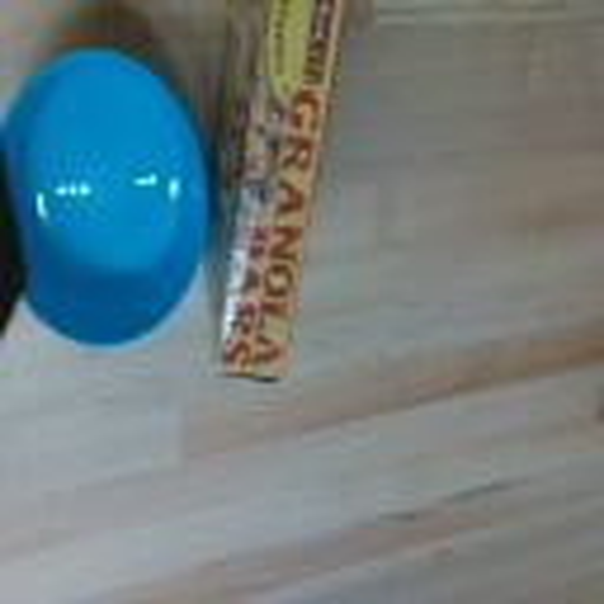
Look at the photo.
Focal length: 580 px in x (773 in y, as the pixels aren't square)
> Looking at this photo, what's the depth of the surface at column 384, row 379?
46 centimeters
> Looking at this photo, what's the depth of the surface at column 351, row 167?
40 centimeters
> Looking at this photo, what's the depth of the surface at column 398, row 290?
44 centimeters
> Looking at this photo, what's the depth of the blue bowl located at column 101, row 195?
36 centimeters
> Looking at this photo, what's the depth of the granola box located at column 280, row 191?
27 centimeters
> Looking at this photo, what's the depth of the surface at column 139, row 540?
44 centimeters
